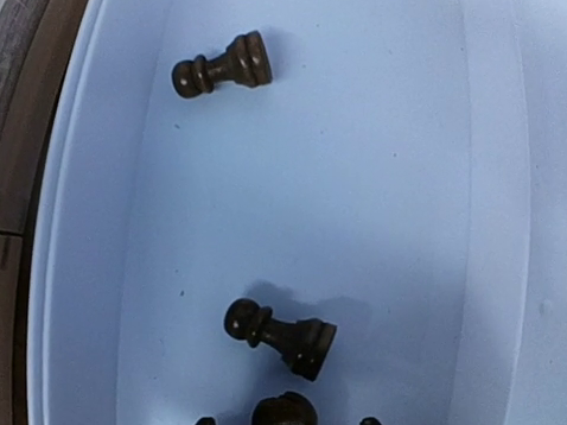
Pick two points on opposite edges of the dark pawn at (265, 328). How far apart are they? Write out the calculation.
Actual size ~ 2.7 cm
Endpoints: (226, 312), (326, 354)
Size in pixels = sqrt((326 - 226)**2 + (354 - 312)**2) = 108 px
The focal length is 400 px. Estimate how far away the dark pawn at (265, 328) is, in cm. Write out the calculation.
Distance = focal length * actual size / size in pixels = 400 * 2.7 / 108 = 10.0 cm
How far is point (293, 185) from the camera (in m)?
0.11
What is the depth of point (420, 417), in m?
0.10
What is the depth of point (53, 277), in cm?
7.5
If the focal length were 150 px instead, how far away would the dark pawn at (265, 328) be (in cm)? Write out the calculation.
Distance = focal length * actual size / size in pixels = 150 * 2.7 / 108 = 3.8 cm
